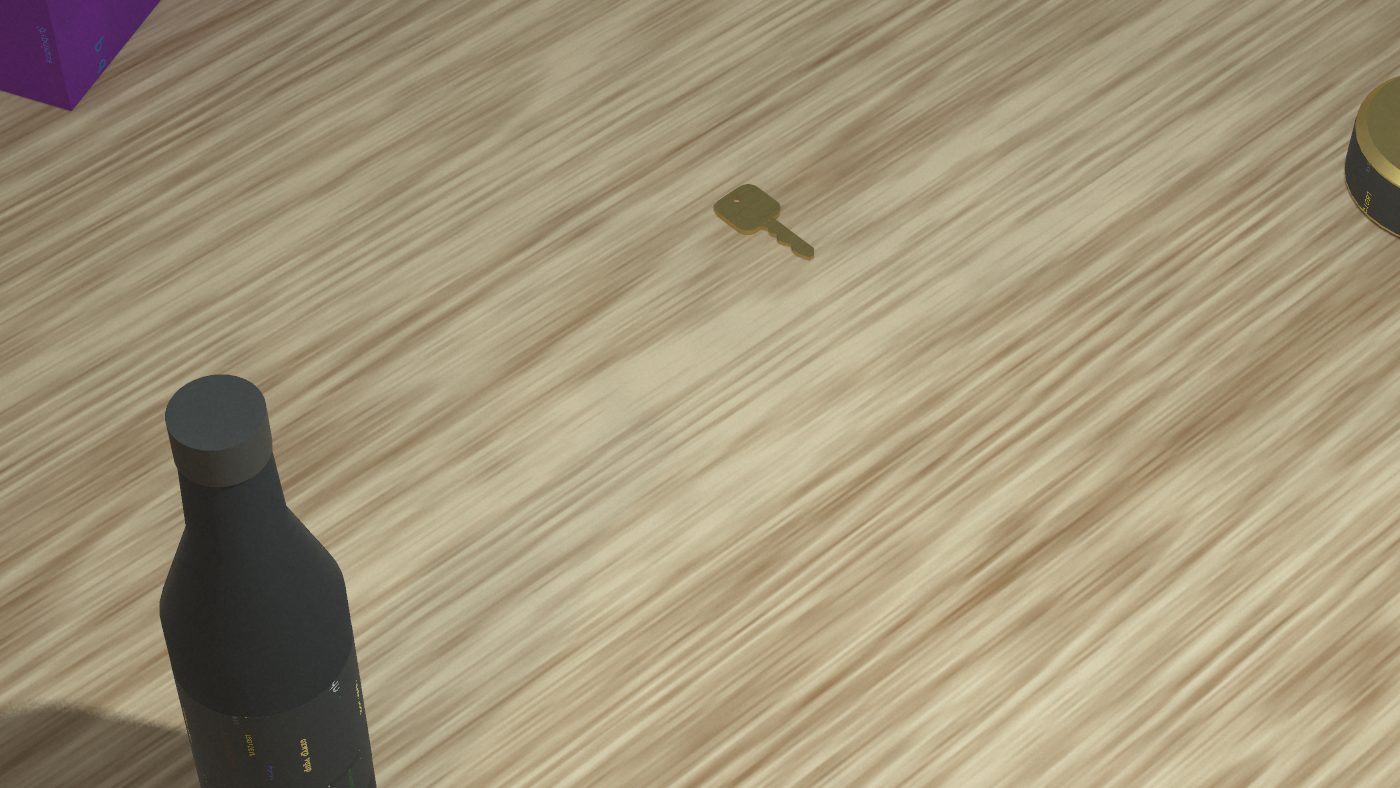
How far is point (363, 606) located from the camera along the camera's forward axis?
3.457ft

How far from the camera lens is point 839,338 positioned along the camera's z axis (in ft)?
3.761

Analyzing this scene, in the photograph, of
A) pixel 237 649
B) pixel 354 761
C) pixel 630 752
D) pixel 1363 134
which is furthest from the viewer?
pixel 1363 134

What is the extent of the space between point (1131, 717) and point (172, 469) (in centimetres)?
39.1

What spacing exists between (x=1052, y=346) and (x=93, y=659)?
16.15 inches

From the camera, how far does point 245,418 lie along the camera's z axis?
0.812 meters

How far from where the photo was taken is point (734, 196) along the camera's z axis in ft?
3.930

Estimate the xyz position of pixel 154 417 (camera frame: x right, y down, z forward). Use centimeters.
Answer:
(-22.3, 1.0, 111.6)

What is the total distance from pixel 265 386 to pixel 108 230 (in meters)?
0.118

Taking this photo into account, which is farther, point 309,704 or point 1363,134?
point 1363,134

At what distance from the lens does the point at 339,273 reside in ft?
3.838

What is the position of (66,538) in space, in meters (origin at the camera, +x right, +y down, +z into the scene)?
(-0.249, 0.057, 1.075)

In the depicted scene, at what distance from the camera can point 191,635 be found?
0.863 metres

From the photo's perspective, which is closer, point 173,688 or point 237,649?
point 237,649

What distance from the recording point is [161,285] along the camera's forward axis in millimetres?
1165

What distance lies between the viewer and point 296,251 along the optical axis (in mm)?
1178

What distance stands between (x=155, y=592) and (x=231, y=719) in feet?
0.610
